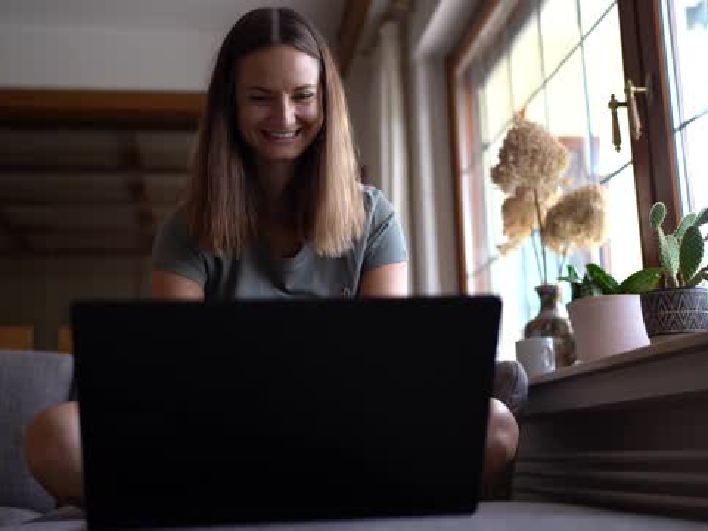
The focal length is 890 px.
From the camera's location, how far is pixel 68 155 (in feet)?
18.1

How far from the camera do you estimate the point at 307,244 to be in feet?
4.45

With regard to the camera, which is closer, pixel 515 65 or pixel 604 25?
pixel 604 25

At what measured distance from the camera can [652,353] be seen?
1056 millimetres

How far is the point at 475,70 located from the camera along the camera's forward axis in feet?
10.3

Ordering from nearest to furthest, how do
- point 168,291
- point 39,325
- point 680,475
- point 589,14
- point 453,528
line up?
point 453,528, point 680,475, point 168,291, point 589,14, point 39,325

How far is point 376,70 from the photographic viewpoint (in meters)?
3.53

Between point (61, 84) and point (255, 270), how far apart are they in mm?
2774

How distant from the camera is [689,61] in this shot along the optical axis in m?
1.78

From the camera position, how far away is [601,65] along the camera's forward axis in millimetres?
2147

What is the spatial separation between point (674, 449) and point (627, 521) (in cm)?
28

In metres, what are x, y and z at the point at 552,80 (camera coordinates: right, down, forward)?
(0.53, -0.50, 2.43)

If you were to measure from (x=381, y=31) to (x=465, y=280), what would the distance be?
1.05 meters

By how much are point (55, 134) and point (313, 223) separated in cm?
418

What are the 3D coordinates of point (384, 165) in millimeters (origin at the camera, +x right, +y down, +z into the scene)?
(112, -369, 3322)

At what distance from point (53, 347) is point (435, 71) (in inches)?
253

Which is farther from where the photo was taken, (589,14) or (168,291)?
(589,14)

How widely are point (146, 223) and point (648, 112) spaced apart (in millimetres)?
6095

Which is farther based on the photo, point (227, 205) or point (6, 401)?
point (6, 401)

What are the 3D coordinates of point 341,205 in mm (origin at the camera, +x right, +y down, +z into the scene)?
(-19, -88, 1322)

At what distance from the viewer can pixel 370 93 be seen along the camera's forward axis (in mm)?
3684

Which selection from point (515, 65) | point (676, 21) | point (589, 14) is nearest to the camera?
point (676, 21)

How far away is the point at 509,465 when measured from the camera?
119cm
